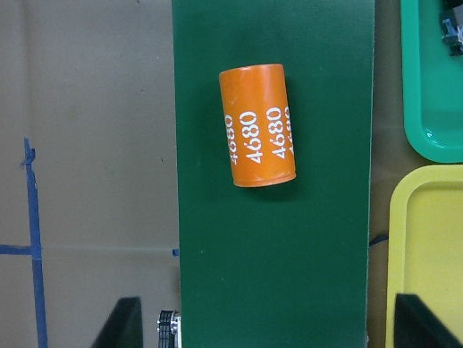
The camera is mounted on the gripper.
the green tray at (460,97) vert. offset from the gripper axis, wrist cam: Up: 9.0 centimetres
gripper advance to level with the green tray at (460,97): 21.9 centimetres
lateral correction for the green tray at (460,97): Right
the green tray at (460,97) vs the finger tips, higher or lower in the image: Higher
